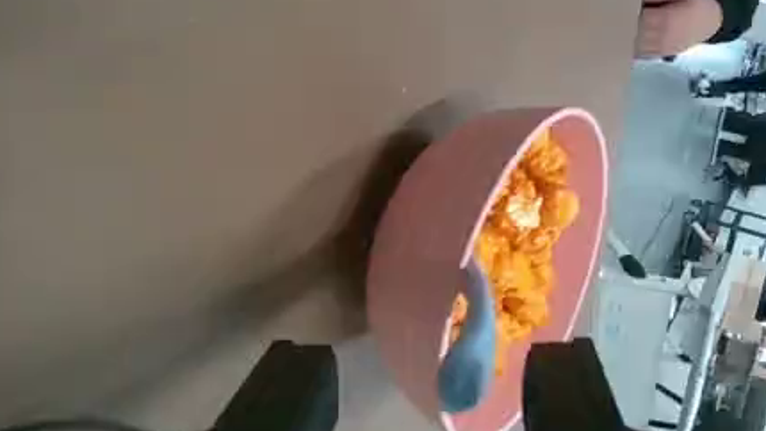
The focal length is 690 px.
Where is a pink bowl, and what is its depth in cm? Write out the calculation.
Pixel: (440, 203)
Opposite edges: (424, 414), (538, 108)
Size in the image = √((538 − 424)² + (414 − 108)²) = 327 px
Physical size ≈ 11.1 cm
Distance = focal length × physical size ÷ size in the image = 690 × 11.1 ÷ 327 = 23.4 cm
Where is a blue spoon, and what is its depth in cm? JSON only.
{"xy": [467, 364], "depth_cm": 16.3}
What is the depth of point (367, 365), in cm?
28.6
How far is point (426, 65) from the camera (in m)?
0.268
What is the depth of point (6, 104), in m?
0.134
